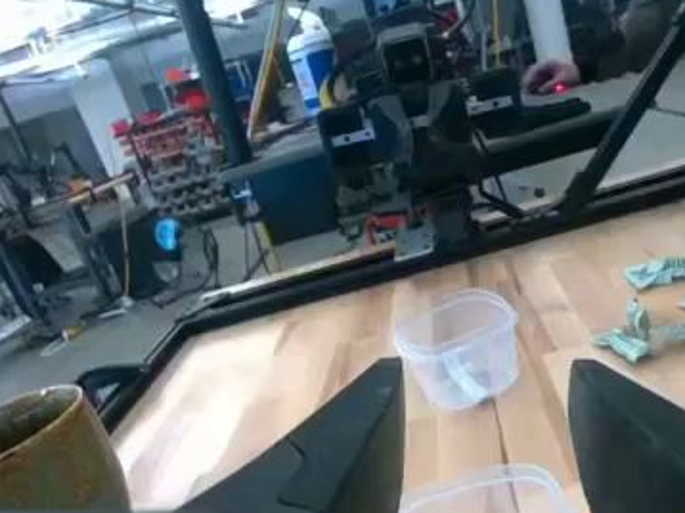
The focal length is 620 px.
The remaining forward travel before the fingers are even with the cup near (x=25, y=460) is 17.7 centimeters.
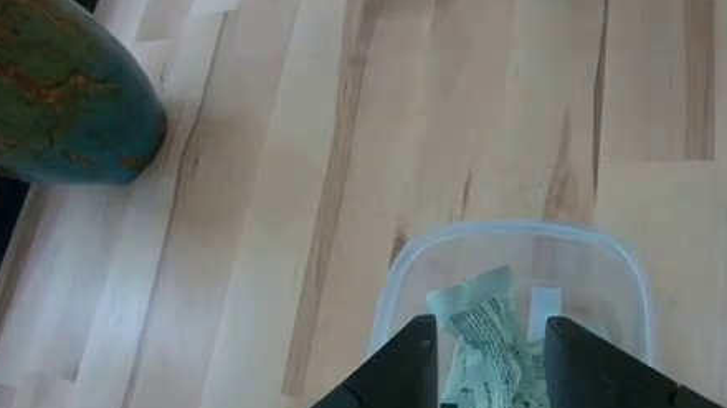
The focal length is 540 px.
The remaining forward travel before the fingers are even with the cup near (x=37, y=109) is 14.6 centimeters.
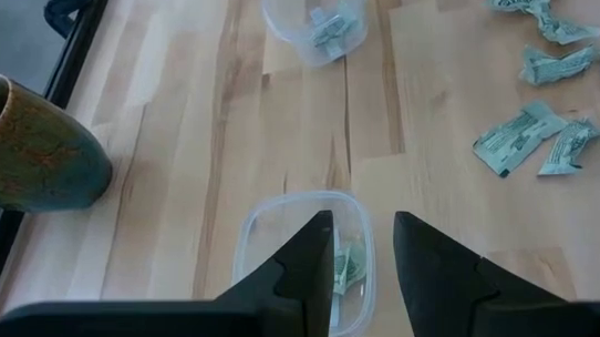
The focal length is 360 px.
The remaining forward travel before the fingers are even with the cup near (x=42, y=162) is 16.8 centimeters.
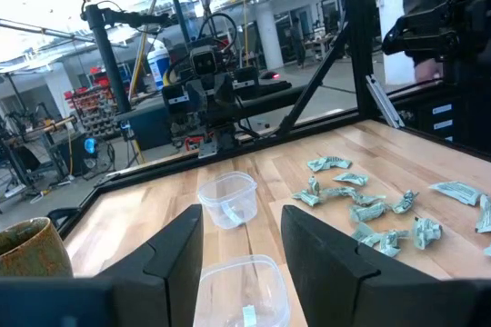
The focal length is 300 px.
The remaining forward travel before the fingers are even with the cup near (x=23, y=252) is 17.7 centimeters.
